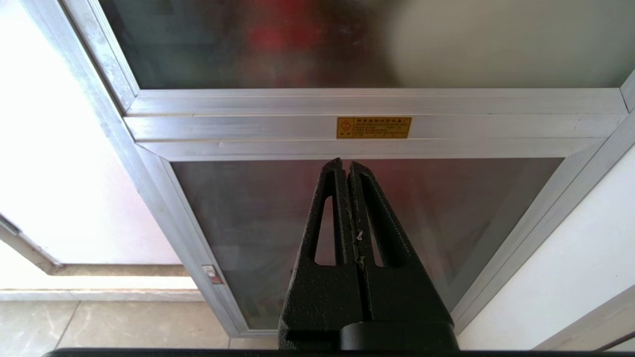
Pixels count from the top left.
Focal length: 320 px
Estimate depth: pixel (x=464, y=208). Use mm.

480 millimeters

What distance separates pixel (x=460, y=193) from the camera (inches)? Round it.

18 inches

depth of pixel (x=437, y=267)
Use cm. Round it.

62 centimeters

